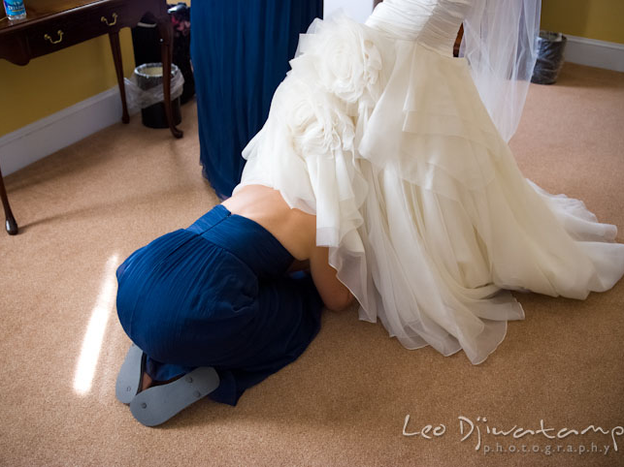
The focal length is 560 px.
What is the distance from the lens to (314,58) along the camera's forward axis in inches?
71.1

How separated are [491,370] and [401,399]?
0.32 metres

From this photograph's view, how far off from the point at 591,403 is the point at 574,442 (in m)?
0.17

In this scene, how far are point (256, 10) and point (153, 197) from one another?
3.19 ft

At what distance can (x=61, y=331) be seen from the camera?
73.8 inches

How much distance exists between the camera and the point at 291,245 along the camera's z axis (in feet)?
5.55

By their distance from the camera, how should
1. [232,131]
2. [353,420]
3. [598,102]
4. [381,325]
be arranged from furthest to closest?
[598,102] > [232,131] > [381,325] > [353,420]

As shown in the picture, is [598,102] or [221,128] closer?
[221,128]

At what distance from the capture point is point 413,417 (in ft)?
5.31

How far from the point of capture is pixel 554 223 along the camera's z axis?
2.02 metres

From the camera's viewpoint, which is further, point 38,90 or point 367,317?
point 38,90

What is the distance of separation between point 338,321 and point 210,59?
1.26 metres

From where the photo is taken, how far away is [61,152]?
292 centimetres

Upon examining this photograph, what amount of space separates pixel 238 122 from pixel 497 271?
1.24 m

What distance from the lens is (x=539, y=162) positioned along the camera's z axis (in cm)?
290

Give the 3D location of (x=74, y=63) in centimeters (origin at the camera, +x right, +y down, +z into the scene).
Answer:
(-124, -89, 291)

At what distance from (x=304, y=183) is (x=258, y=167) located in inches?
10.4

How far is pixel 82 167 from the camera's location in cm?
281

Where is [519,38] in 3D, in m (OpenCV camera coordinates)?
(0.77, -0.73, 2.08)

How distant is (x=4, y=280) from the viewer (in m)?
2.07

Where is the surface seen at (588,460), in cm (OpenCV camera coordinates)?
(74, 61, 150)

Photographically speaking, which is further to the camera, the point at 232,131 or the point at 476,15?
the point at 232,131

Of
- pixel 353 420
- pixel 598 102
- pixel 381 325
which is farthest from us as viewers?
pixel 598 102
